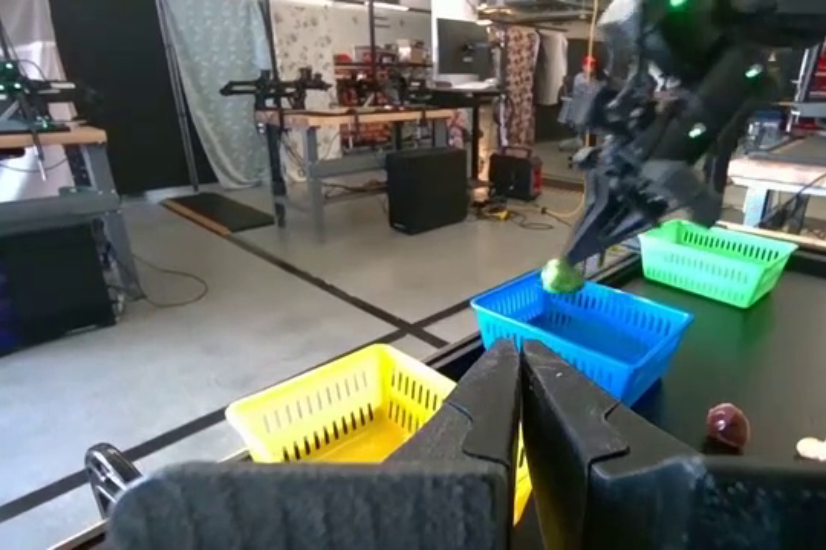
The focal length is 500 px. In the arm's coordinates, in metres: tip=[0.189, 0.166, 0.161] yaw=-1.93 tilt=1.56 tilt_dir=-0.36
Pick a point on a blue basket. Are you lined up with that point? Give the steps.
Blue basket: at (598, 330)
Going straight down, the gripper lands: below the image
Gap right in the image ≈ 0.102 m
Gap up in the image ≈ 0.320 m
Image right, in the arm's axes = (cos(yaw), sin(yaw)) = (cos(-1.93), sin(-1.93)) = (-0.352, -0.936)
Image up, in the arm's axes = (-sin(yaw), cos(yaw)) = (0.936, -0.352)
Move = gap right * image right + gap up * image up = 0.102 * (-0.352, -0.936) + 0.320 * (0.936, -0.352) = (0.264, -0.208) m
Goal = tip + move = (0.189, 0.166) + (0.264, -0.208) = (0.453, -0.042) m
Length of the move = sqrt(0.264^2 + (-0.208)^2) = 0.336 m
Lined up (within 0.02 m)? 0.336 >= 0.02, so no
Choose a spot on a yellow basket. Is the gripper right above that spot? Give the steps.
Yellow basket: at (337, 401)
Going straight down, the gripper lands: below the image
Gap right in the image ≈ -0.103 m
Gap up in the image ≈ 0.181 m
Image right, in the arm's axes = (cos(yaw), sin(yaw)) = (cos(-1.93), sin(-1.93)) = (-0.352, -0.936)
Image up, in the arm's axes = (-sin(yaw), cos(yaw)) = (0.936, -0.352)
Move = gap right * image right + gap up * image up = -0.103 * (-0.352, -0.936) + 0.181 * (0.936, -0.352) = (0.206, 0.033) m
Goal = tip + move = (0.189, 0.166) + (0.206, 0.033) = (0.395, 0.199) m
Length of the move = sqrt(0.206^2 + 0.033^2) = 0.209 m
Lined up (within 0.02 m)? 0.209 >= 0.02, so no
